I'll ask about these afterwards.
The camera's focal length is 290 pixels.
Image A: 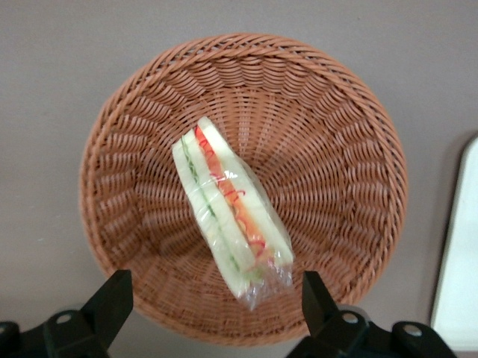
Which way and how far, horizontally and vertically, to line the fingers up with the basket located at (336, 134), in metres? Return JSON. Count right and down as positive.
{"right_m": 0.106, "down_m": -0.079}
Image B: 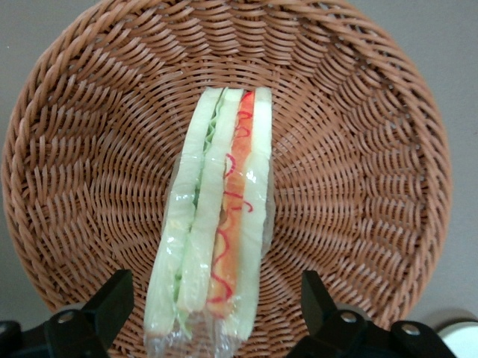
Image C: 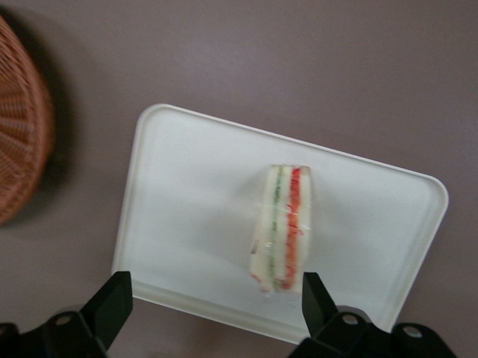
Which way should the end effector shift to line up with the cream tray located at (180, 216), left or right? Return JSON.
{"result": "left"}
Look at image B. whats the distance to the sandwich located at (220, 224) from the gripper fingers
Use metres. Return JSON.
{"result_m": 0.040}
